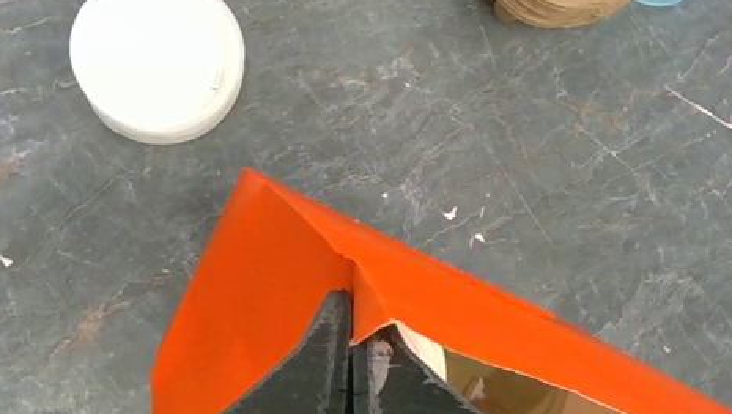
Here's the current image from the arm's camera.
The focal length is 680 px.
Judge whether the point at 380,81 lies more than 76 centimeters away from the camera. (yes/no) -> No
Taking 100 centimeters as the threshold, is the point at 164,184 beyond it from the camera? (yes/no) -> No
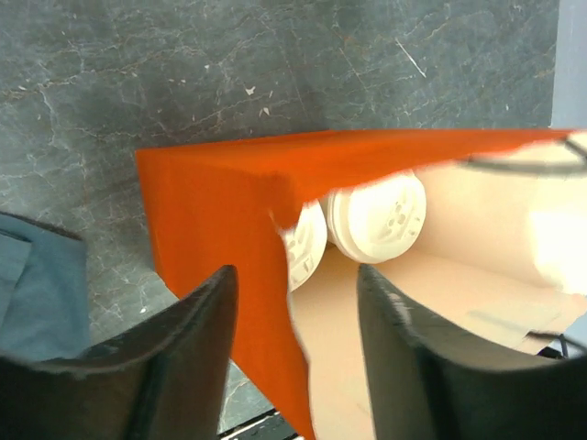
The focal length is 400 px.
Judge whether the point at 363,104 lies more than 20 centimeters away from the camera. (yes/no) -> Yes
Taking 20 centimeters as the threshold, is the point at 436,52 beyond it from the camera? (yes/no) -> Yes
